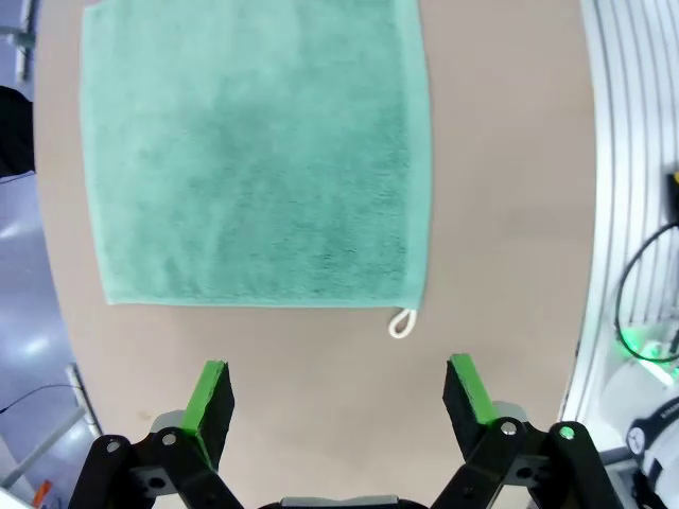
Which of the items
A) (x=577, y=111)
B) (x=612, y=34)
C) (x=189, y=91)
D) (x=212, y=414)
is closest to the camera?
(x=212, y=414)

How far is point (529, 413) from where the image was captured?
0.348m

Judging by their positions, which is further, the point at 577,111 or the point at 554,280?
the point at 554,280

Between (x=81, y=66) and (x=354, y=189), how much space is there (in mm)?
333

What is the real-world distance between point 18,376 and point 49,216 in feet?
7.570

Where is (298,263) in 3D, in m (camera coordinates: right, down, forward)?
(-0.035, 0.002, 0.338)

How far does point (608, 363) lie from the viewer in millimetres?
463

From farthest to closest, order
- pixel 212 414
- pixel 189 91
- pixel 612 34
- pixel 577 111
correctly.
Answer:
pixel 612 34
pixel 189 91
pixel 577 111
pixel 212 414

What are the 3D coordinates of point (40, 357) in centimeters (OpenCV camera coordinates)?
(-166.7, 54.3, 164.5)

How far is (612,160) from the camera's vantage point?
1.295 feet

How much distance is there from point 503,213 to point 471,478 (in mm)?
267

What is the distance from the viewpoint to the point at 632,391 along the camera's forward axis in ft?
1.323

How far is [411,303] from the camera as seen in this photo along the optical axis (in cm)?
33.4

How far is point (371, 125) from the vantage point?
299 mm

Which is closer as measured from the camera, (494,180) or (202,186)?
(494,180)

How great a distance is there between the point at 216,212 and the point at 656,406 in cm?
57.4

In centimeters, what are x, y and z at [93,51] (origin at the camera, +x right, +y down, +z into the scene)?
(-26.3, -22.5, 30.9)

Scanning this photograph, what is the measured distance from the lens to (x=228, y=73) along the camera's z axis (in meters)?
0.301

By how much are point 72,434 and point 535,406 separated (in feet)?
8.127

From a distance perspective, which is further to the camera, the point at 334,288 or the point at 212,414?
the point at 334,288

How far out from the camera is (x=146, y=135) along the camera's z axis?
1.066ft

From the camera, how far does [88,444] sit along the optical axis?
176.3cm

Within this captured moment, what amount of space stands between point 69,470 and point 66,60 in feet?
9.191
